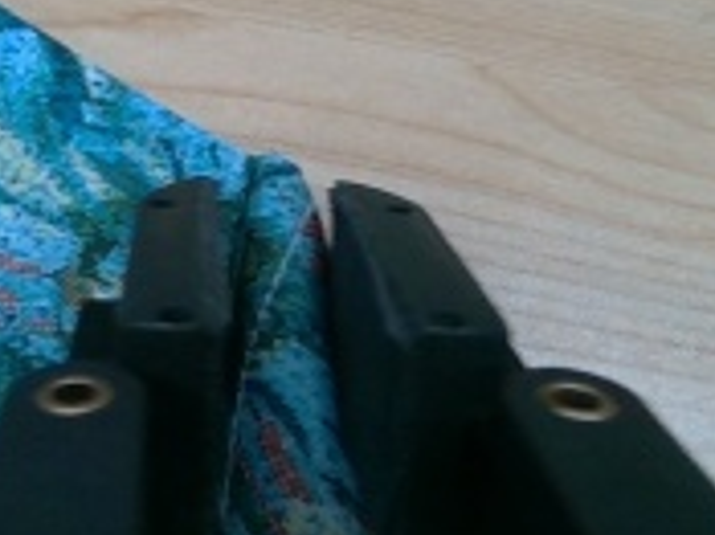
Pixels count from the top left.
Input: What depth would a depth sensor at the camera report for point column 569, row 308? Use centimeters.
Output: It's 12.3 cm away.
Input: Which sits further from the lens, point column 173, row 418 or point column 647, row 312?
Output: The more distant is point column 647, row 312.
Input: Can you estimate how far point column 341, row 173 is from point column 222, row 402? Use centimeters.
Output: Somewhere around 5.8 cm.
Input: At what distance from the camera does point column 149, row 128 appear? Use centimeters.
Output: It's 11.0 cm away.
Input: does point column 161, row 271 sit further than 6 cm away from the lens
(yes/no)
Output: yes
